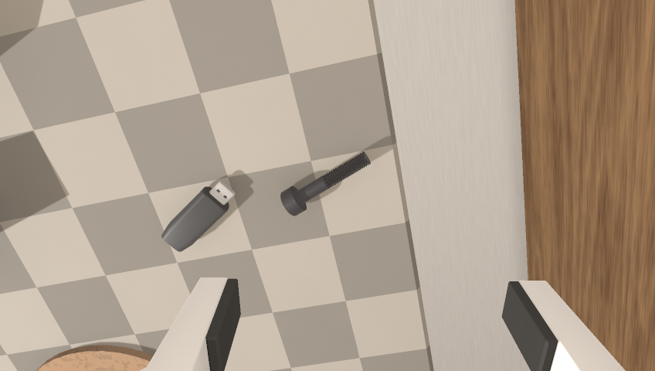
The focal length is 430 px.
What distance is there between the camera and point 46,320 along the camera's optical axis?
0.213 metres

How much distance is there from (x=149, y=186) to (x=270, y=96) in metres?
0.066

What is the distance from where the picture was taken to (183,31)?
15.7cm

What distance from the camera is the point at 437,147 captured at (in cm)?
97.0

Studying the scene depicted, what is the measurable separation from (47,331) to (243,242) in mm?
115

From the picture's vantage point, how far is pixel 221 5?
154 millimetres

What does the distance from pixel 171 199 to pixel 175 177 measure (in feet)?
0.035

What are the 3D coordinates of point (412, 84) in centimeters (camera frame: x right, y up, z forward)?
(18.1, 21.4, 91.7)

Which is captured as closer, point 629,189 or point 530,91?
point 629,189

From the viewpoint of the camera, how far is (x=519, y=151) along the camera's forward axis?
96.8 cm

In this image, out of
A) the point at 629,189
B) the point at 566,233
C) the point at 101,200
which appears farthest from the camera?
the point at 566,233

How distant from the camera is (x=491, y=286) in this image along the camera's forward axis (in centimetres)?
111.1

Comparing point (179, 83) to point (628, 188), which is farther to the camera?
point (628, 188)

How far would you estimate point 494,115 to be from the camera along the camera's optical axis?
0.938 m

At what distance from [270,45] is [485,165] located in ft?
2.980

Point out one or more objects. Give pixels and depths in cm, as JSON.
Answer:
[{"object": "plug", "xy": [198, 216], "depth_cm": 17.8}, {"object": "bolt", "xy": [320, 184], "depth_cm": 17.0}]

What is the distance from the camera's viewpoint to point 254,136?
172mm

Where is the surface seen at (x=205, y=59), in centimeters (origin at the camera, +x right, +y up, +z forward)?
(-4.6, 4.7, 16.1)
